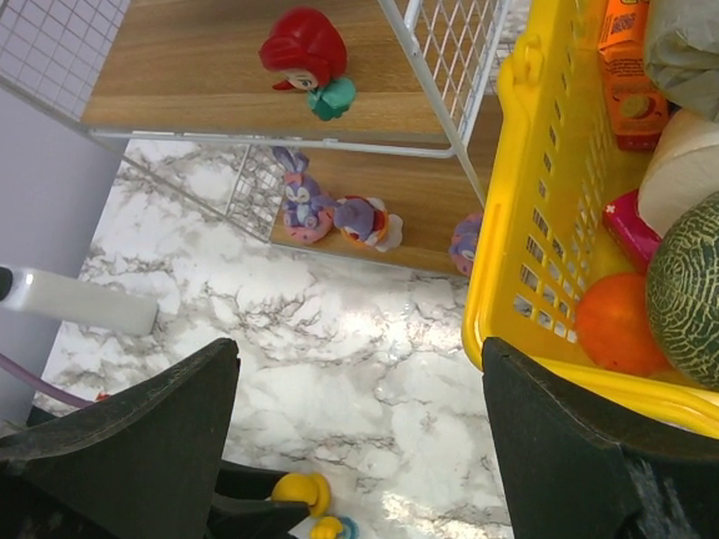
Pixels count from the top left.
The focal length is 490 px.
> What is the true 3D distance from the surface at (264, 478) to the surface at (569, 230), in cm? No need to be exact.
33 cm.
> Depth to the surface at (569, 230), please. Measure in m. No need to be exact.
0.31 m.
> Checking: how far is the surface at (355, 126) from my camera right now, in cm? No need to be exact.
25 cm.
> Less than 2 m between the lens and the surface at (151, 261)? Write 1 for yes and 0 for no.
1
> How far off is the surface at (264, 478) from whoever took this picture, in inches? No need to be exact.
17 in.
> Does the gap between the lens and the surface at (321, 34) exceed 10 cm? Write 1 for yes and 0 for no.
1
